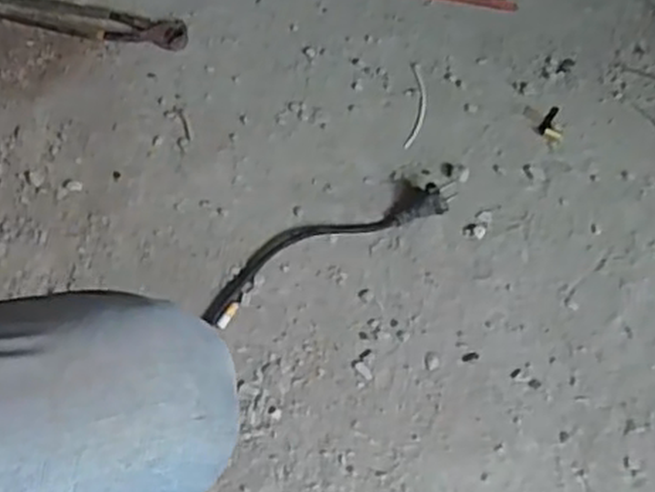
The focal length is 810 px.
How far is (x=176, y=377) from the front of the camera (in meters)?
0.365

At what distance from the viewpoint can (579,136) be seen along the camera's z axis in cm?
87.7

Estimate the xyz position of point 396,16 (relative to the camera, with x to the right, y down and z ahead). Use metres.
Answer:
(0.080, -0.267, 0.942)

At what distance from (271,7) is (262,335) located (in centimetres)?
40.2

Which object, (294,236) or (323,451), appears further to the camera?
(294,236)

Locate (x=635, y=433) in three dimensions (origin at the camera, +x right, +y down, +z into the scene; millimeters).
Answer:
(269, 163, 746)

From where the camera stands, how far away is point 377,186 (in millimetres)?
831

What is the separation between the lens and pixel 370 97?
892mm

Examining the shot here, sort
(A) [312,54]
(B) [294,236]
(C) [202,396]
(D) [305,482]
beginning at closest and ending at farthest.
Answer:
(C) [202,396] → (D) [305,482] → (B) [294,236] → (A) [312,54]

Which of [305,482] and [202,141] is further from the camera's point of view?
[202,141]

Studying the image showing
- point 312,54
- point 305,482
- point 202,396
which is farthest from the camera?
point 312,54

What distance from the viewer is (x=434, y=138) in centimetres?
86.1

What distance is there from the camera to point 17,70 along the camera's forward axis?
86.7 centimetres

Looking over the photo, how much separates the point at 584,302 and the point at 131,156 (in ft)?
1.547

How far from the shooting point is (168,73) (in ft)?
2.862

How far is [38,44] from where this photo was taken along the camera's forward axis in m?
0.878

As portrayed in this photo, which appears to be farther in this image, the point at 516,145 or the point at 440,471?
the point at 516,145

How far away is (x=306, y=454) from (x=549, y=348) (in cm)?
24.5

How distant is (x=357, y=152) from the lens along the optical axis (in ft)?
2.768

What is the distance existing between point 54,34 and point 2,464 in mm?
667

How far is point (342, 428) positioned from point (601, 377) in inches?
9.47

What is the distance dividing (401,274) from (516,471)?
7.97 inches

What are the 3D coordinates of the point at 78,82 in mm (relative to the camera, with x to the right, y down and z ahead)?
(-272, -178, 868)
